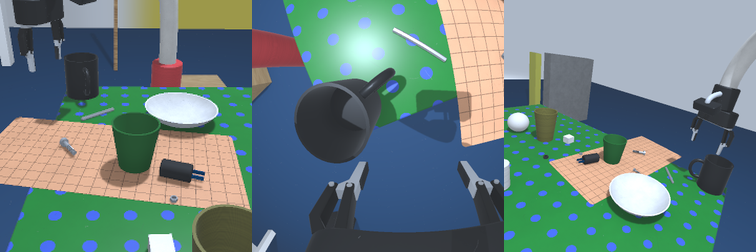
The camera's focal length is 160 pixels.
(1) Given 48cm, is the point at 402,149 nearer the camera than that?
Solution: no
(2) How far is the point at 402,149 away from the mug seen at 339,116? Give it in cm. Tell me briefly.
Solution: About 83.3cm apart.
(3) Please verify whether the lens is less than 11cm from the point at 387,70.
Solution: no
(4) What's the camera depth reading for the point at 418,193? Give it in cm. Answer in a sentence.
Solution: It's 112.1cm away.
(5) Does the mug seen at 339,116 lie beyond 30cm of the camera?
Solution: no
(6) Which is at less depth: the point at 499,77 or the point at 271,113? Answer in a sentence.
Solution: The point at 499,77 is nearer the lens.
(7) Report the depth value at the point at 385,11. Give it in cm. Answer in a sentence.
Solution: I'd say 18.1cm.
